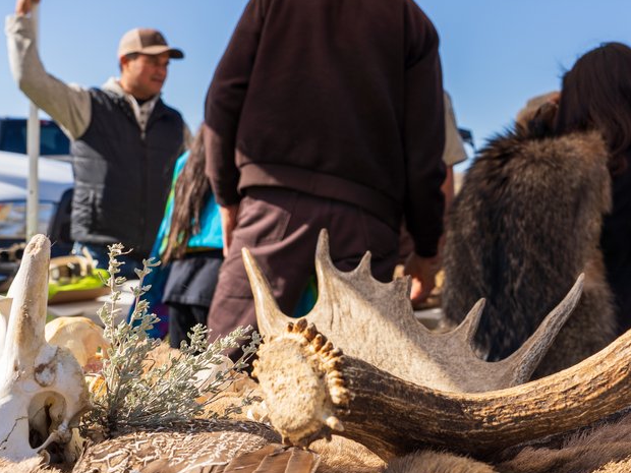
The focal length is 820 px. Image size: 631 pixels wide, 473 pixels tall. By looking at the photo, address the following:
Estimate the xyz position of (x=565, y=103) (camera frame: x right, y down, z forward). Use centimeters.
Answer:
(79, -42, 254)

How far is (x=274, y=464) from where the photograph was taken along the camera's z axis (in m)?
0.82

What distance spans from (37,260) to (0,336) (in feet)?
0.42

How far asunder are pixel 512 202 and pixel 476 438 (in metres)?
1.47

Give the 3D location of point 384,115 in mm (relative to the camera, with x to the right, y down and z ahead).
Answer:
(199, -351, 2372)

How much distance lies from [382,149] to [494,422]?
1.52 metres

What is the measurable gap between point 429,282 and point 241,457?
278 centimetres

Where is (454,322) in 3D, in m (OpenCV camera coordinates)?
(0.40, 0.25, 2.37)

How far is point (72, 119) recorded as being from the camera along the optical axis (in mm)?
4062

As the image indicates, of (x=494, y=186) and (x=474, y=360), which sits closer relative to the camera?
(x=474, y=360)

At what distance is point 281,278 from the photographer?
90.5 inches

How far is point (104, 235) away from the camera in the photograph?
4.31 meters

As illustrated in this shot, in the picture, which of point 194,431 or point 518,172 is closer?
point 194,431

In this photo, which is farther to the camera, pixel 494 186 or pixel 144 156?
pixel 144 156

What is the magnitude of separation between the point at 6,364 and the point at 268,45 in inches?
64.7

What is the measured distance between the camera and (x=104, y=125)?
4.20 metres

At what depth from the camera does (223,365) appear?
1.11 metres

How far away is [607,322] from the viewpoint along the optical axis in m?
2.17

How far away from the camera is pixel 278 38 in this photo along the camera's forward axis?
2.39 meters

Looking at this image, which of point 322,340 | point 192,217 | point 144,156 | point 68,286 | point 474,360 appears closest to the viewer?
point 322,340

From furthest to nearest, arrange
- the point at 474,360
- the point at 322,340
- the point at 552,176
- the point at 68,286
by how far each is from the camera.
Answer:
the point at 68,286 > the point at 552,176 > the point at 474,360 > the point at 322,340

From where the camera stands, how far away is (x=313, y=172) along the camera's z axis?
232 cm

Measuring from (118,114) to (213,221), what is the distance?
1.71 meters
